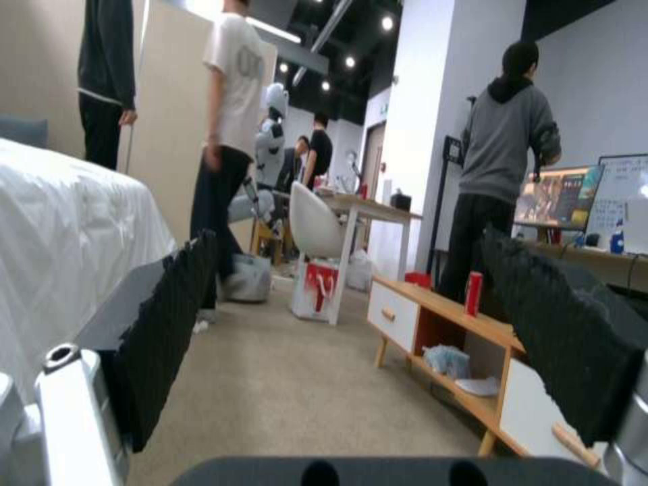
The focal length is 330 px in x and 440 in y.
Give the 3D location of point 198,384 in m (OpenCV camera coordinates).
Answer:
(-0.474, 0.406, 1.220)

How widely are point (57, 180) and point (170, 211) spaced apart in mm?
2805

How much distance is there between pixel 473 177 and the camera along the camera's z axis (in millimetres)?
2062

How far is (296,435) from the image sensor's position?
1.090m

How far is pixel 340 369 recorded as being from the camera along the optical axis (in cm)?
166.5

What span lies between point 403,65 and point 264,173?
2.875 meters

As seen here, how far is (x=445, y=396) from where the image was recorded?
1.656 metres

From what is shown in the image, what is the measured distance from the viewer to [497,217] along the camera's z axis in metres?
1.959

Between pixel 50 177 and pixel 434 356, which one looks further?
pixel 434 356

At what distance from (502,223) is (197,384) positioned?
69.99 inches

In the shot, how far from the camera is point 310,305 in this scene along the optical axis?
2290 millimetres

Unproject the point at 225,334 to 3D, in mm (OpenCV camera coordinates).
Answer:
(-522, 372, 1715)

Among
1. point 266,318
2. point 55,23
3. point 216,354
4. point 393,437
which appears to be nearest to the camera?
point 393,437

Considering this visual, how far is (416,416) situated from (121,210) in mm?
1296

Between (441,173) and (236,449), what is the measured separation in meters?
3.283

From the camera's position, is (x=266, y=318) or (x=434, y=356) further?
(x=266, y=318)

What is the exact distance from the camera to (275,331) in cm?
194.0

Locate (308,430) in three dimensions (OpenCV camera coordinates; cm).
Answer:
(-5.9, 49.7, 112.9)

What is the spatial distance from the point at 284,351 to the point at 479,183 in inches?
54.96

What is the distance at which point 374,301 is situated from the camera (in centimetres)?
185.8

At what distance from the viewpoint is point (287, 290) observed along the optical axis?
9.601ft

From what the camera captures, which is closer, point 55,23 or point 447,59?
point 55,23

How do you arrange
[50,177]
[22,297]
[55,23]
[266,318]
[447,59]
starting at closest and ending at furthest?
1. [22,297]
2. [50,177]
3. [266,318]
4. [55,23]
5. [447,59]
